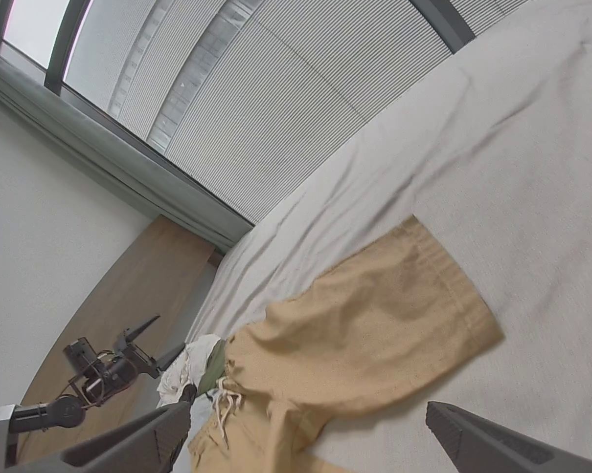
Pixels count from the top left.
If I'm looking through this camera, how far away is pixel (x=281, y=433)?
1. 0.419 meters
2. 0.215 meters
2

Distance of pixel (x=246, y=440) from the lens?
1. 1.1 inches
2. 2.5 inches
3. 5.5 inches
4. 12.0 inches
4

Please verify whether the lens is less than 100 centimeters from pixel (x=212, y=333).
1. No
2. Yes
2

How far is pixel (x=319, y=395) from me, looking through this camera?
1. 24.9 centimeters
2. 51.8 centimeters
1

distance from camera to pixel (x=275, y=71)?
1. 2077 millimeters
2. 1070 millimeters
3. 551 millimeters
2

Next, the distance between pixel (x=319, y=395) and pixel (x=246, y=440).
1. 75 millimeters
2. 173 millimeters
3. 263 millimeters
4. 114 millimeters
2

